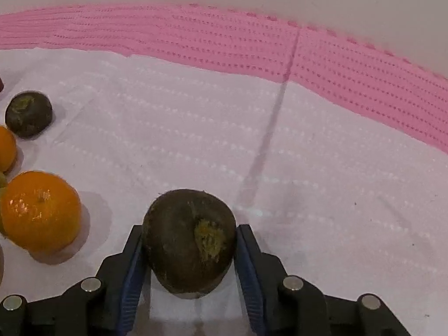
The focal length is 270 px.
<question>Would rotating the camera to the right push the pink cloth near [378, 85] further from the centre of view?</question>
<answer>No</answer>
<question>With x growing to the right, is centre_x minus the pink cloth near [378, 85]'s x less than zero?</question>
<answer>Yes</answer>
